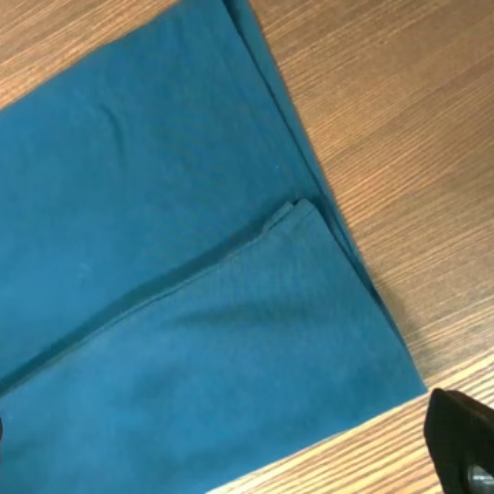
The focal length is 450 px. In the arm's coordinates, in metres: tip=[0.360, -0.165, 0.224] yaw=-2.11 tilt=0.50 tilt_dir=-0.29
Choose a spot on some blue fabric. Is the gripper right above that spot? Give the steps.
Blue fabric: pixel (103, 265)
Spot straight below the gripper: (267, 311)
Gap right in the picture: about -0.127 m
Gap up in the picture: about 0.033 m
Picture right, in the arm's axes = (cos(yaw), sin(yaw)) = (cos(-2.11), sin(-2.11)) = (-0.513, -0.858)
Picture up, in the arm's axes = (-sin(yaw), cos(yaw)) = (0.858, -0.513)
Move = gap right * picture right + gap up * picture up = -0.127 * (-0.513, -0.858) + 0.033 * (0.858, -0.513) = (0.093, 0.092) m
Goal = tip + move = (0.360, -0.165) + (0.093, 0.092) = (0.453, -0.073) m
Distance to move = sqrt(0.093^2 + 0.092^2) = 0.131 m
Lined up (within 0.02 m)? 0.131 >= 0.02, so no
